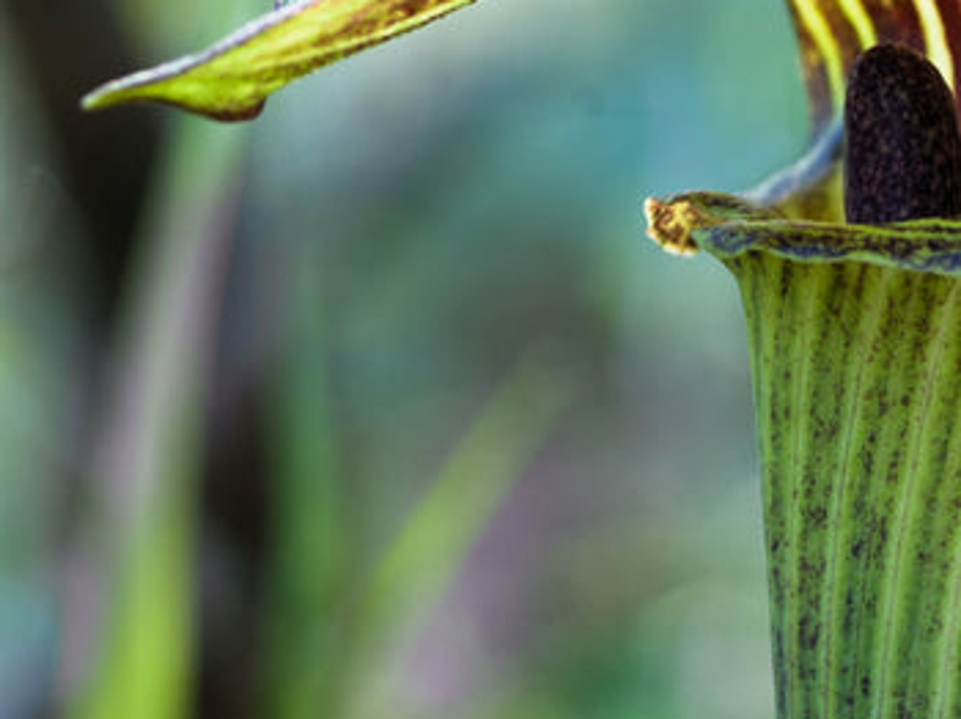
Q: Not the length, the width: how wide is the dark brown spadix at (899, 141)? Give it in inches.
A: 0.3 inches.
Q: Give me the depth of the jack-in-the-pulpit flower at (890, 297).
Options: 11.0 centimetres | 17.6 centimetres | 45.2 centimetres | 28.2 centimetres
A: 17.6 centimetres
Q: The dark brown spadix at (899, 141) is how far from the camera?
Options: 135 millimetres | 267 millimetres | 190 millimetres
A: 190 millimetres
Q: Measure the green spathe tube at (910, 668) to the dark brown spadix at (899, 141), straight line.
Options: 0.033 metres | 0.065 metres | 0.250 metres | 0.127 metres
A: 0.033 metres
